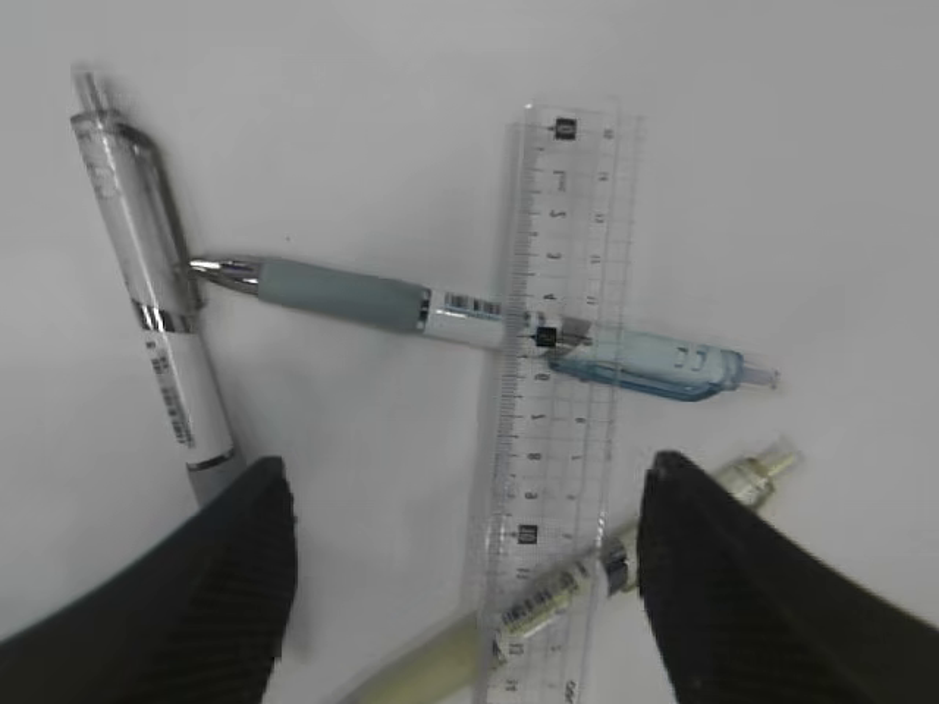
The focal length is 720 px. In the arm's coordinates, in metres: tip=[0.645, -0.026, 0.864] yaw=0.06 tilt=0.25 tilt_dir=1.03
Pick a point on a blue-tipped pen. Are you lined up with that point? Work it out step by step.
Blue-tipped pen: pixel (484, 313)
Where the gripper would land: (424, 367)
Error right in the image ~ 0.015 m
Error up in the image ~ 0.015 m
Image right, in the arm's axes = (cos(yaw), sin(yaw)) = (cos(0.06), sin(0.06)) = (0.998, 0.060)
Image up, in the arm's axes = (-sin(yaw), cos(yaw)) = (-0.060, 0.998)
Move = error right * image right + error up * image up = 0.015 * (0.998, 0.060) + 0.015 * (-0.060, 0.998) = (0.014, 0.016) m
New position = tip + move = (0.645, -0.026) + (0.014, 0.016) = (0.659, -0.010) m
Length of the move = sqrt(0.014**2 + 0.016**2) = 0.021 m
Lined up (within 0.02 m)? 0.021 >= 0.02, so no
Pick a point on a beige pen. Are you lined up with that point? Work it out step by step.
Beige pen: pixel (558, 594)
Where the gripper would land: (424, 367)
Error right in the image ~ 0.033 m
Error up in the image ~ -0.058 m
Image right, in the arm's axes = (cos(yaw), sin(yaw)) = (cos(0.06), sin(0.06)) = (0.998, 0.060)
Image up, in the arm's axes = (-sin(yaw), cos(yaw)) = (-0.060, 0.998)
Move = error right * image right + error up * image up = 0.033 * (0.998, 0.060) + (-0.058) * (-0.060, 0.998) = (0.036, -0.056) m
New position = tip + move = (0.645, -0.026) + (0.036, -0.056) = (0.681, -0.082) m
Length of the move = sqrt(0.036**2 + (-0.056)**2) = 0.067 m
Lined up (within 0.02 m)? 0.067 >= 0.02, so no
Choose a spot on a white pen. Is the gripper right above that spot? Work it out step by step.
White pen: pixel (162, 367)
Where the gripper would land: (424, 367)
Error right in the image ~ -0.061 m
Error up in the image ~ 0.005 m
Image right, in the arm's axes = (cos(yaw), sin(yaw)) = (cos(0.06), sin(0.06)) = (0.998, 0.060)
Image up, in the arm's axes = (-sin(yaw), cos(yaw)) = (-0.060, 0.998)
Move = error right * image right + error up * image up = -0.061 * (0.998, 0.060) + 0.005 * (-0.060, 0.998) = (-0.061, 0.001) m
New position = tip + move = (0.645, -0.026) + (-0.061, 0.001) = (0.584, -0.025) m
Length of the move = sqrt((-0.061)**2 + 0.001**2) = 0.061 m
Lined up (within 0.02 m)? 0.061 >= 0.02, so no
